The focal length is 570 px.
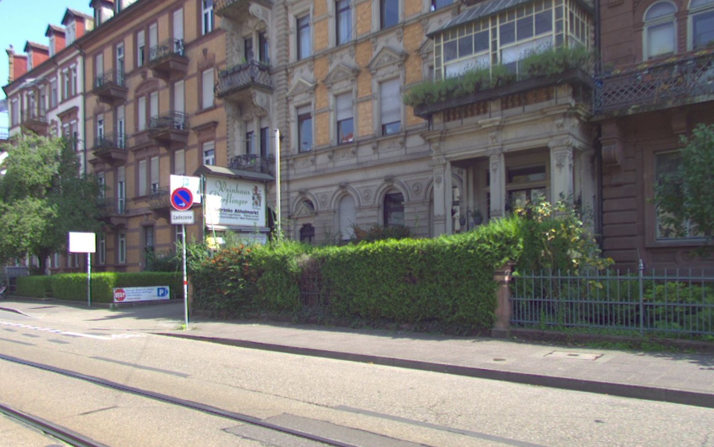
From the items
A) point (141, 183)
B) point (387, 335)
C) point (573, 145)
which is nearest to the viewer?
point (387, 335)

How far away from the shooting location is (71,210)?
1157 inches

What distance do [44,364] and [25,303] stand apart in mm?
22912

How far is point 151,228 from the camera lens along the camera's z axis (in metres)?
30.8

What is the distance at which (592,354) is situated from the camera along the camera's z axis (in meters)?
9.26

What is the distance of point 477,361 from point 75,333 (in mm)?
11491

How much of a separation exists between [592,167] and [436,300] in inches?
271

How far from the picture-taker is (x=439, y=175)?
16.6 m

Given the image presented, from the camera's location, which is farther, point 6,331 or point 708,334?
point 6,331

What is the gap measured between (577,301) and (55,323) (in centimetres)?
1639

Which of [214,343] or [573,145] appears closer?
[214,343]

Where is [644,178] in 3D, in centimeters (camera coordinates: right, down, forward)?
(745, -111, 1509)

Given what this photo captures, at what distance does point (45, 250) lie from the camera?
31.2 meters

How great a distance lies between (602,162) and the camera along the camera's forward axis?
51.6ft

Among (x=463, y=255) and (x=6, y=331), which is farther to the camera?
(x=6, y=331)

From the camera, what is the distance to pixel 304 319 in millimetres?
14290

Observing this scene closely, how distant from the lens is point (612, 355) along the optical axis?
8.99 metres

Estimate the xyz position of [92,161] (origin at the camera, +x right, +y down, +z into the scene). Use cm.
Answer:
(-1671, -377, 3549)

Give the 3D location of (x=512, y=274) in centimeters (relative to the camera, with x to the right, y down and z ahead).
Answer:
(299, 96, 1101)

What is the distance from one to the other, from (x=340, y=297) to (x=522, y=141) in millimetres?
6242

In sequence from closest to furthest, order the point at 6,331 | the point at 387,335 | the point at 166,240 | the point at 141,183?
the point at 387,335
the point at 6,331
the point at 166,240
the point at 141,183

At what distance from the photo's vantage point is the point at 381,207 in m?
20.7

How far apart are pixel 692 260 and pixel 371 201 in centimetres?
1027
